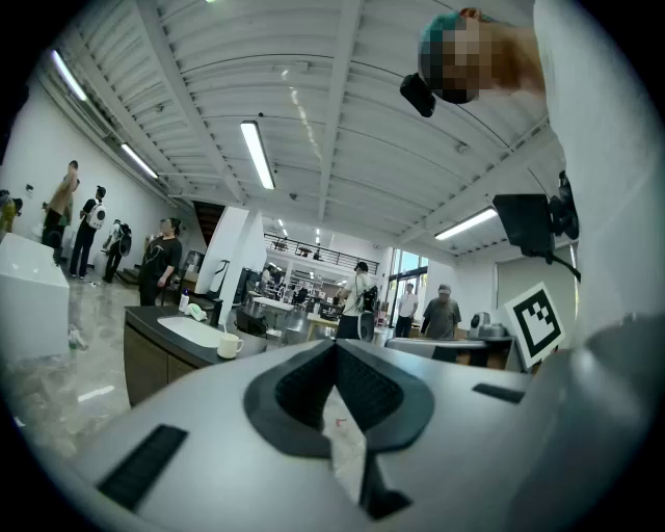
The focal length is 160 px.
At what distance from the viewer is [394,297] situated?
4.93 meters

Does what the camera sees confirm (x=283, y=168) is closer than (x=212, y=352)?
No

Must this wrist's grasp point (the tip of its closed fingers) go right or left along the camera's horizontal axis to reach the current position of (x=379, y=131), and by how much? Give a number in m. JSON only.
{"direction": "right", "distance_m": 0.485}

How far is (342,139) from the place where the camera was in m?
1.51

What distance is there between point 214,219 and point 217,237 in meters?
1.12

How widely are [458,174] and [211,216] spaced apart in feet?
18.27

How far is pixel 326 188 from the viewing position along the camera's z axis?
2.26 m

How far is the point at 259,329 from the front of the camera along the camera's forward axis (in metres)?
1.92

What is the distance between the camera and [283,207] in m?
3.25

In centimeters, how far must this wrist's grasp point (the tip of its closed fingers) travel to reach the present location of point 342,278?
470.7

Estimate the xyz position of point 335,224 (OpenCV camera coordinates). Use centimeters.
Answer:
(5.1, -89.4, 333.0)

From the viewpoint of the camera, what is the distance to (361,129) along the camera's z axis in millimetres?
1337

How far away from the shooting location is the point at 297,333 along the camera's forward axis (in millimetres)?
3087

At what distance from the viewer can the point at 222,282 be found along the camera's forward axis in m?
3.14

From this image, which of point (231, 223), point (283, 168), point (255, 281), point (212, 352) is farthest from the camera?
point (255, 281)

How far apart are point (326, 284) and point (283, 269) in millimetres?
1418

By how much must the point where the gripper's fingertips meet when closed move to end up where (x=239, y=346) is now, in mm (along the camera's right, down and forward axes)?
(-462, 340, 540)

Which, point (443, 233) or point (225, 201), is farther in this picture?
point (225, 201)

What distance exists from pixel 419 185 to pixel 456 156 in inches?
26.01

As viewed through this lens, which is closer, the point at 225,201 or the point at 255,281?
the point at 225,201

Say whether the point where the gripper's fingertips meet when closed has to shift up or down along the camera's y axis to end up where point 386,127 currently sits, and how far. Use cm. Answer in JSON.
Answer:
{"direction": "up", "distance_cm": 147.5}

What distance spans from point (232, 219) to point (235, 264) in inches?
54.29

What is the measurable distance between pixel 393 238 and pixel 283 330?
121.40 inches

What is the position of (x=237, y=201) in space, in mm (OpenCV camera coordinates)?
(-2182, -1493, 3119)

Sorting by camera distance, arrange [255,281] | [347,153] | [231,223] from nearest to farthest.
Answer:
1. [347,153]
2. [231,223]
3. [255,281]

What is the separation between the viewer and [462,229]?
6.497 feet

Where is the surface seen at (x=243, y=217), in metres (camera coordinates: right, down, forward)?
(-2.413, -1.314, 3.817)
